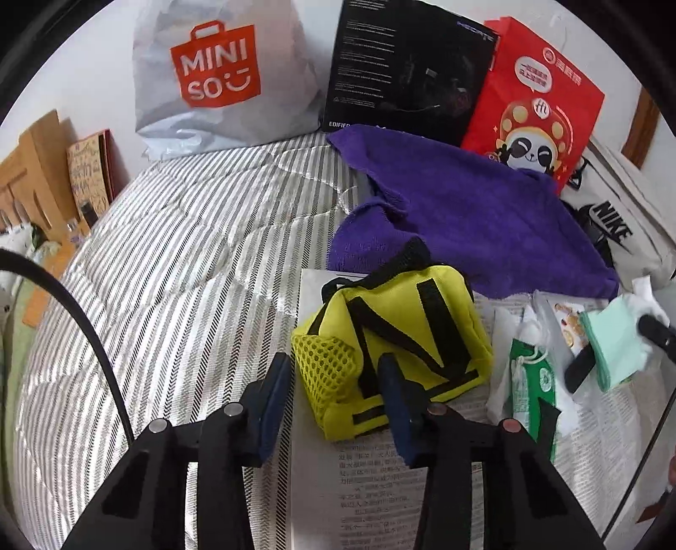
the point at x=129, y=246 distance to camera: 159 millimetres
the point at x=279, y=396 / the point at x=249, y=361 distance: 41 millimetres
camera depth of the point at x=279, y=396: 91 millimetres
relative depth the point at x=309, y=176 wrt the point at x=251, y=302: 92 millimetres
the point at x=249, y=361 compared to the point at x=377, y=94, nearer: the point at x=249, y=361
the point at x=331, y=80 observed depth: 250 millimetres
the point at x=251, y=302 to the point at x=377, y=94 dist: 309 millimetres
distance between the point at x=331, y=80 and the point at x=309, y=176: 158 millimetres
